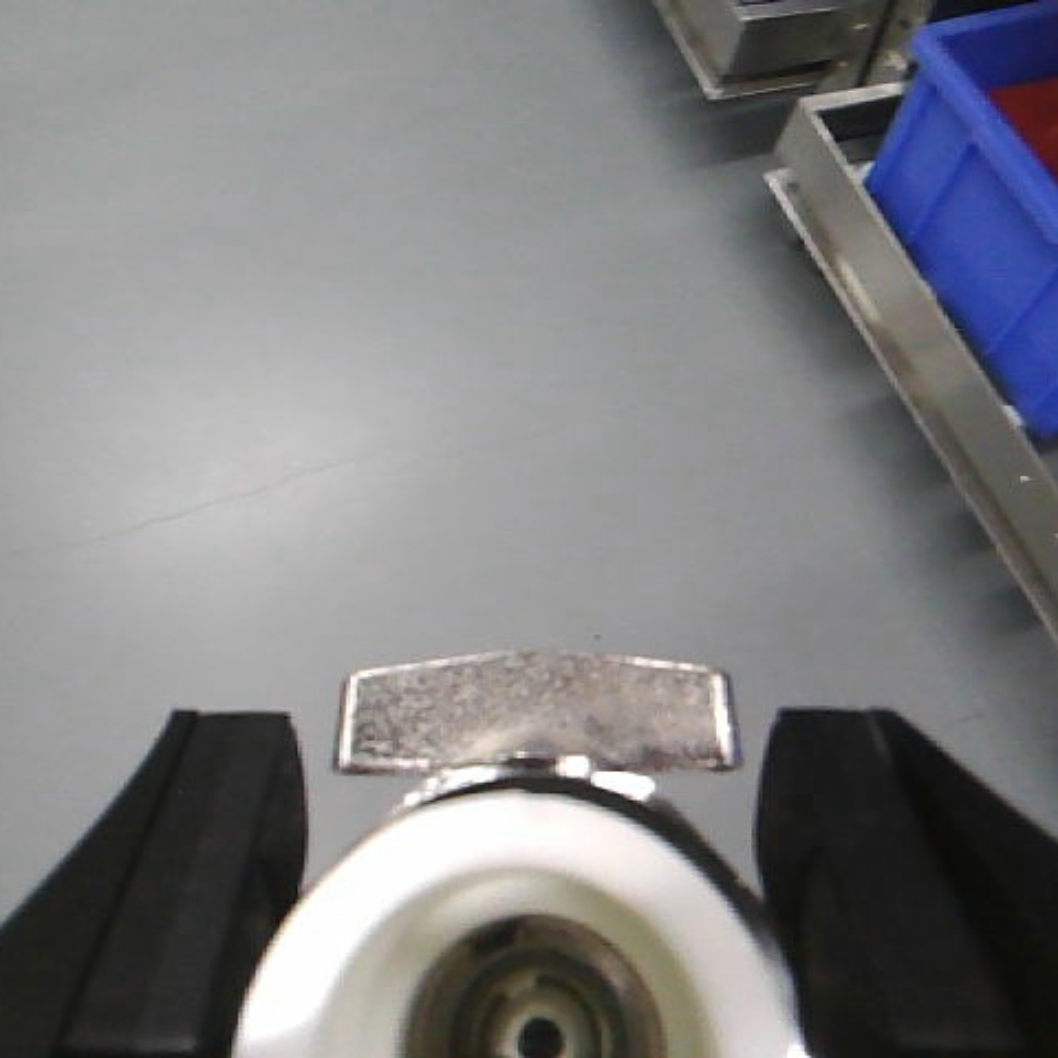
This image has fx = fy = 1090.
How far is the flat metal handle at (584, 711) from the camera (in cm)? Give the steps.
Actual size ≈ 5.2 cm
Edges: (339, 714), (732, 710)
Size in pixels = √((732 - 339)² + (714 - 710)²) = 393 px
Depth = focal length · actual size / size in pixels = 1090 · 5.2 / 393 = 14.4 cm
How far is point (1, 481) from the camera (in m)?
1.281
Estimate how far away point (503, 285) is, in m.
1.453
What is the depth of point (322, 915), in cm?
9.8
